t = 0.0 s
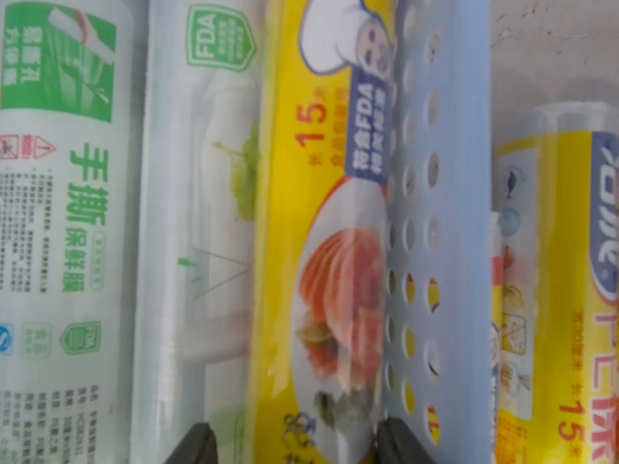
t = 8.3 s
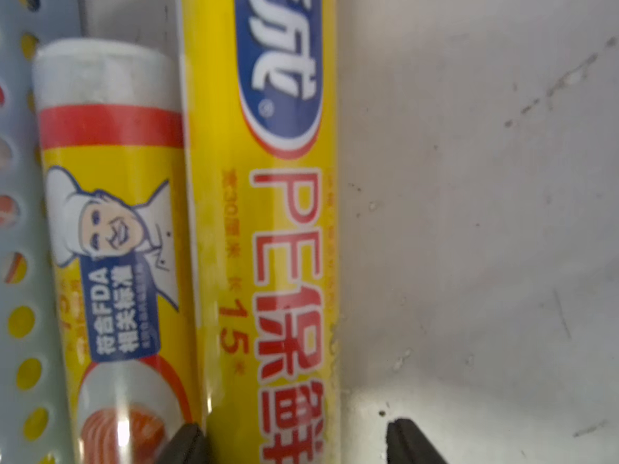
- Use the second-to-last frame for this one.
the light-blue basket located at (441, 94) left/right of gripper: right
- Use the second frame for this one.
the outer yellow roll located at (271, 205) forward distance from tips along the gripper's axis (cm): 0.9
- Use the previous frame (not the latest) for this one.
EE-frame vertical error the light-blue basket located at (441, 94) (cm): 7.9 up
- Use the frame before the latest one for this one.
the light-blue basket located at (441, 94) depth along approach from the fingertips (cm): 2.2
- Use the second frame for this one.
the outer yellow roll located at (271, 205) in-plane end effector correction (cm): 0.6 left / 6.0 up
